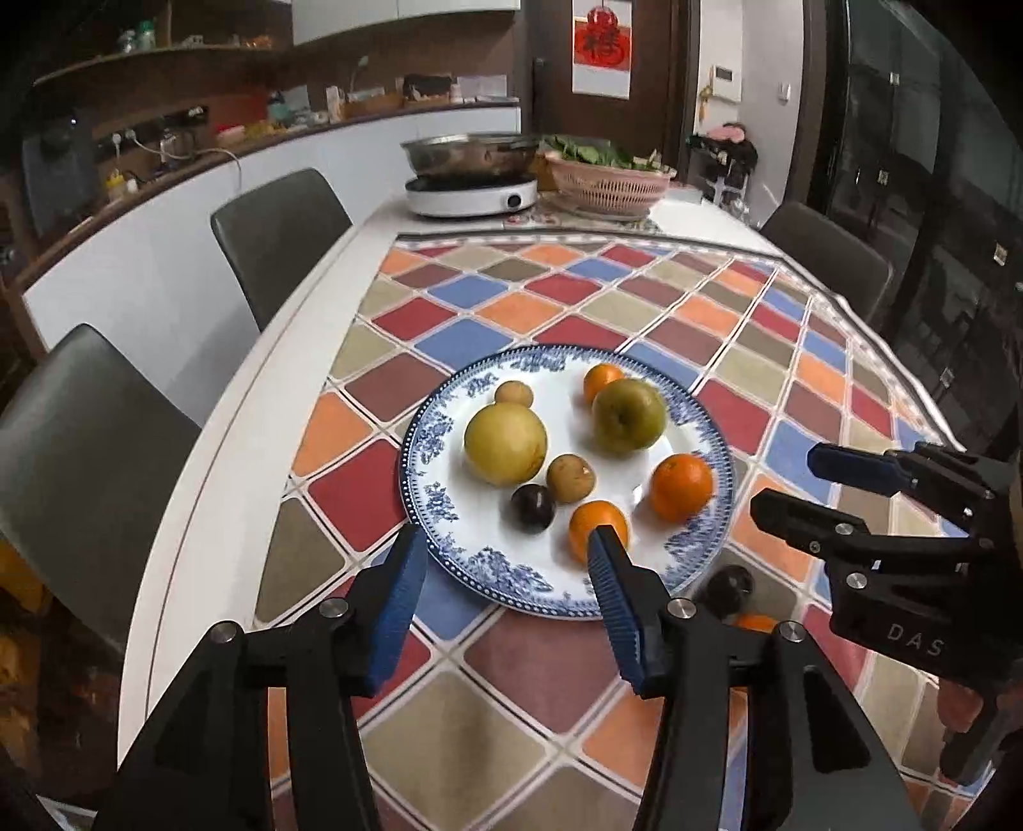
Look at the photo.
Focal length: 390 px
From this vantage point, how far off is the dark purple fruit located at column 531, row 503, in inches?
8.1
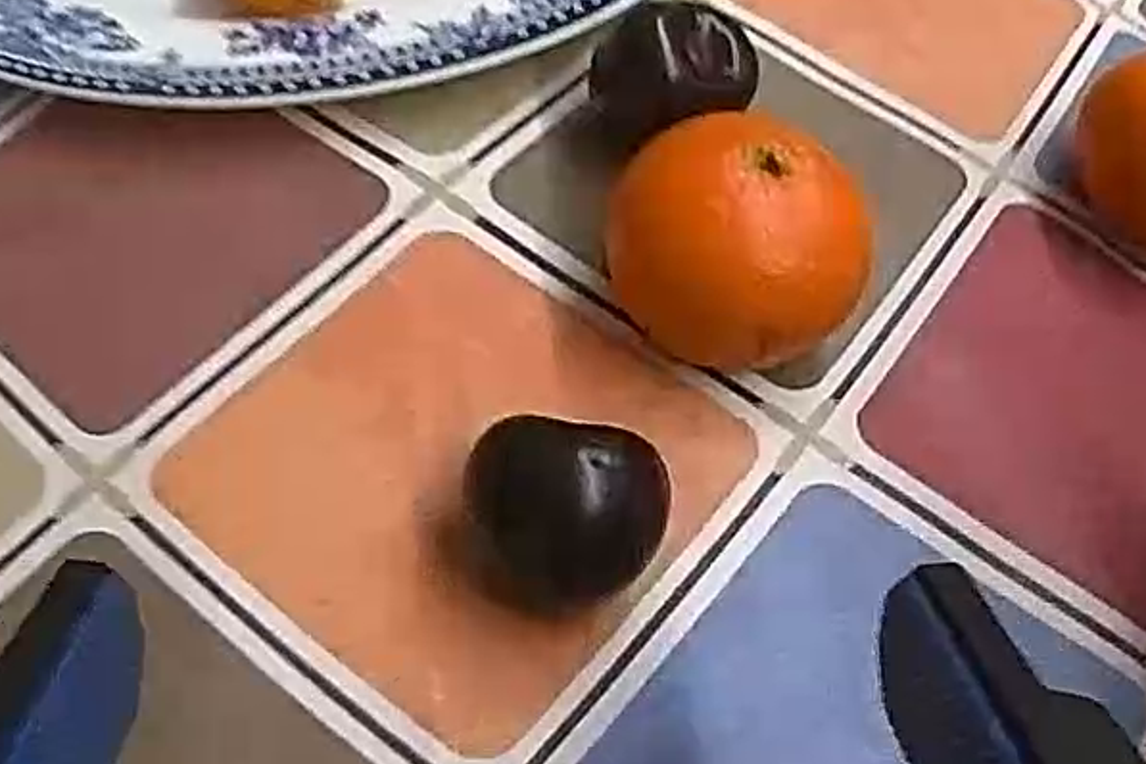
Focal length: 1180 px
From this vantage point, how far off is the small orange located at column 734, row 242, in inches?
6.5
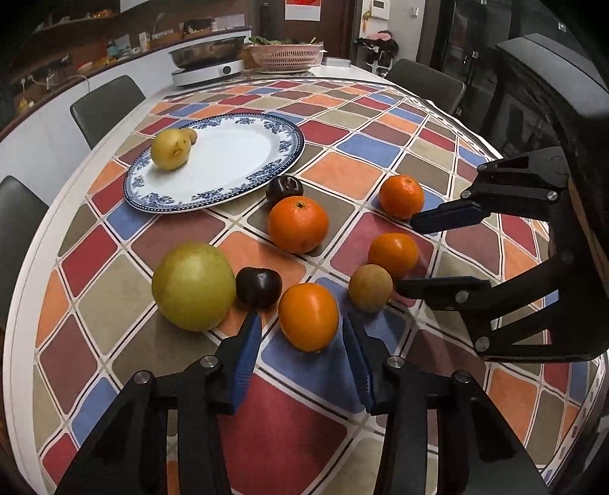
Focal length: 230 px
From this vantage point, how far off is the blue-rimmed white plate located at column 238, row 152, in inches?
9.5
